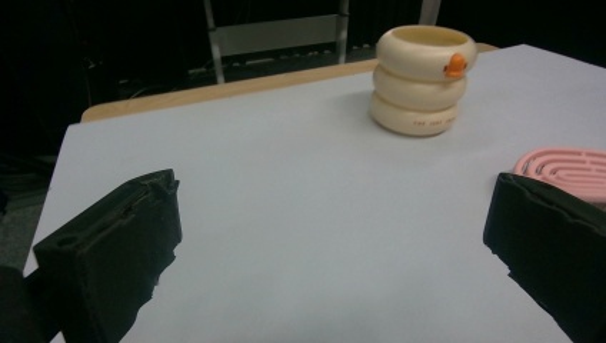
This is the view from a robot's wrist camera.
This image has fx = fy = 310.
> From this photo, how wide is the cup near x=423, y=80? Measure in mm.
Looks like 97 millimetres.
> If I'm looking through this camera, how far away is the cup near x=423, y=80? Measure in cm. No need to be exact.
About 31 centimetres.
